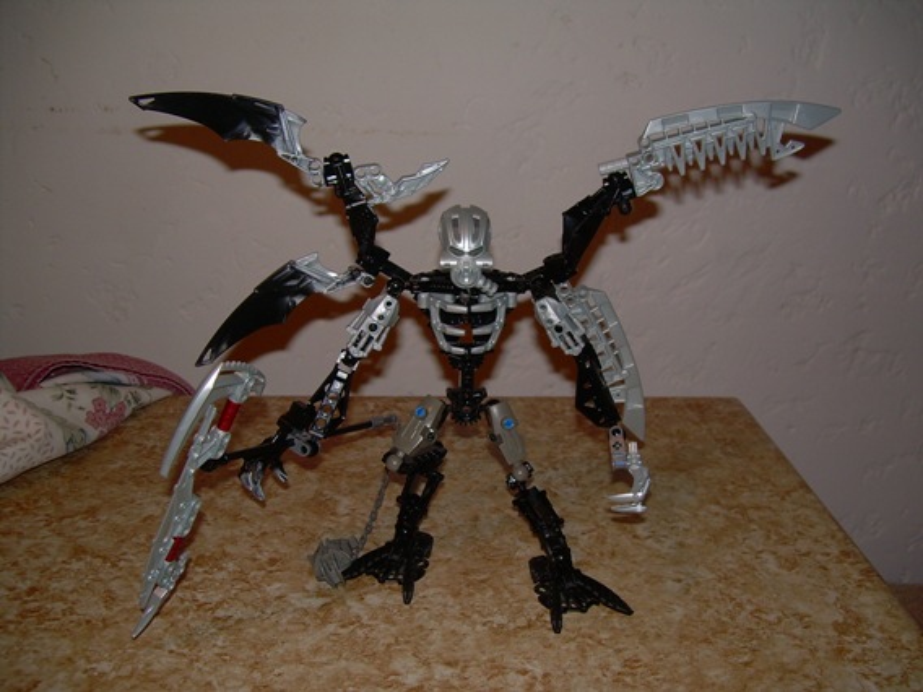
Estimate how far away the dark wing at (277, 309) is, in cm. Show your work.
Edge pixels: (195, 364), (358, 270)
True size ≈ 10.4 cm
Size in pixels = √((358 − 195)² + (364 − 270)²) = 188 px
Focal length ≈ 1010 px
Depth = focal length × true size / size in pixels = 1010 × 10.4 / 188 = 55.9 cm
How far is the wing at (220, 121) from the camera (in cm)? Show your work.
Edge pixels: (129, 99), (301, 148)
True size ≈ 9.8 cm
Size in pixels = √((301 − 129)² + (148 − 99)²) = 179 px
Depth = focal length × true size / size in pixels = 1010 × 9.8 / 179 = 55.3 cm
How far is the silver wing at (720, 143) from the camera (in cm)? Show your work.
Edge pixels: (599, 172), (839, 109)
True size ≈ 13.6 cm
Size in pixels = √((839 − 599)² + (172 − 109)²) = 248 px
Depth = focal length × true size / size in pixels = 1010 × 13.6 / 248 = 55.4 cm
